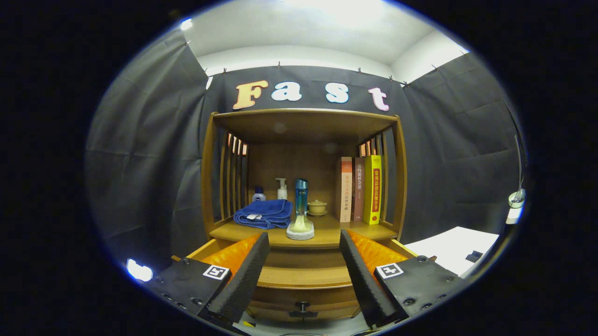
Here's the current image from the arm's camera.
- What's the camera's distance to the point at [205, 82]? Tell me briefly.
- Depth: 104.3 centimeters.
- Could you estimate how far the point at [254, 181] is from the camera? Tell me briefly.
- About 75.4 centimeters from the camera.
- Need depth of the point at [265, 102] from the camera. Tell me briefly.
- It's roughly 110.6 centimeters from the lens.
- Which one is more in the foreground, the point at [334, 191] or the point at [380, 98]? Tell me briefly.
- The nearer one is the point at [334, 191].
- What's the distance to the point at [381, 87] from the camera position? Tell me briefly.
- The camera is 114.1 centimeters from the point at [381, 87].
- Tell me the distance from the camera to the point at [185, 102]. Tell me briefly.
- Somewhere near 85.3 centimeters.
